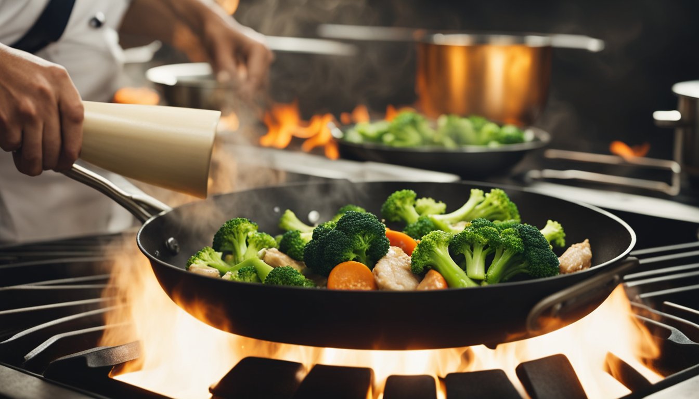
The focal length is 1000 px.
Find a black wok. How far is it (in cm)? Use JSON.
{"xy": [377, 309], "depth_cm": 64.0}
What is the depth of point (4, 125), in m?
0.713
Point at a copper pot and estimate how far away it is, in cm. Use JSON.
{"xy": [484, 75], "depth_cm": 114.7}
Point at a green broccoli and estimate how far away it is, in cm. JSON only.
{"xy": [479, 210], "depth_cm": 83.4}
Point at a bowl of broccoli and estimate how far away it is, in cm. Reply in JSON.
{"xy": [440, 143], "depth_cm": 110.1}
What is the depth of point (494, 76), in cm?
114.2
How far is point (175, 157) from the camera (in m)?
0.730
